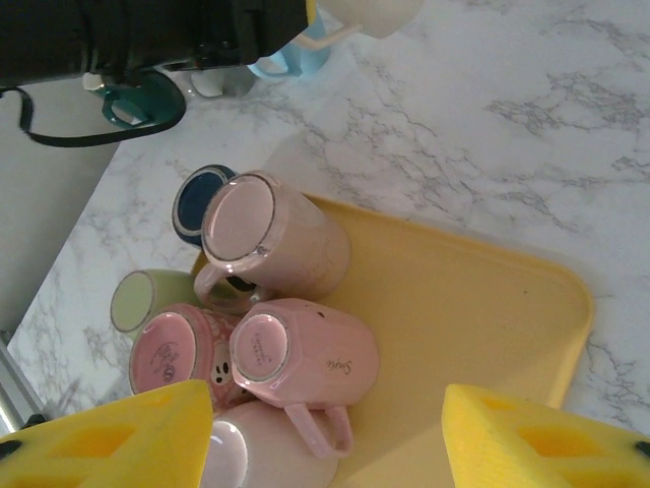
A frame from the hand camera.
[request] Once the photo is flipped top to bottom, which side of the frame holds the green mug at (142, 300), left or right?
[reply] left
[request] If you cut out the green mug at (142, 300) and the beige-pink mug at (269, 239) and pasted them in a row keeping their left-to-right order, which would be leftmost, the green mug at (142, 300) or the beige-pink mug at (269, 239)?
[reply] the green mug
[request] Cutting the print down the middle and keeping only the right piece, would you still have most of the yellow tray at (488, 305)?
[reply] yes
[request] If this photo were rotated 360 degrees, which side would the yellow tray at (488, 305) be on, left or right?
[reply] right
